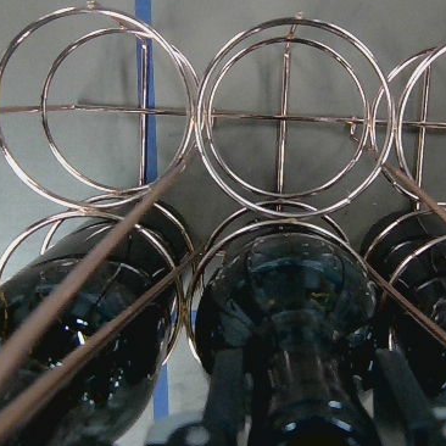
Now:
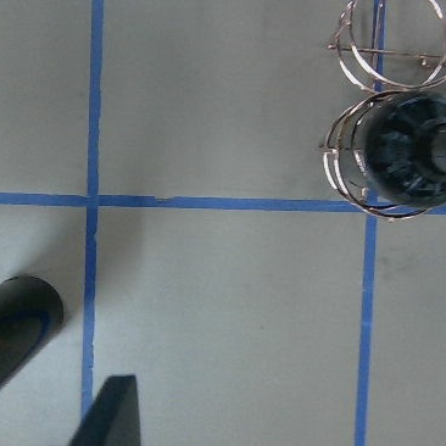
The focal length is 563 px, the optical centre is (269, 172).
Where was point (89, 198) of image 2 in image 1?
out of view
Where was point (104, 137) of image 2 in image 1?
out of view
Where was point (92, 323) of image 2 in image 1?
out of view
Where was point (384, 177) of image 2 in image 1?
out of view
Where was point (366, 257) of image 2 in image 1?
hidden
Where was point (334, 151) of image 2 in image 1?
hidden
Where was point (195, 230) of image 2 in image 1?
out of view
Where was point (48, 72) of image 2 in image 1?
out of view
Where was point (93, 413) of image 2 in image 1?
on the gripper
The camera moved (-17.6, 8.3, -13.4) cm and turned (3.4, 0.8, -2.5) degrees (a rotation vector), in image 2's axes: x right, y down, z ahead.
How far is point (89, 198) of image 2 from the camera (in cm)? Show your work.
In image 1: out of view, so can't triangulate
Estimated depth ≈ 49.0 cm
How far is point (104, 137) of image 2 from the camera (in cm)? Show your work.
In image 1: out of view, so can't triangulate
Estimated depth ≈ 48.8 cm
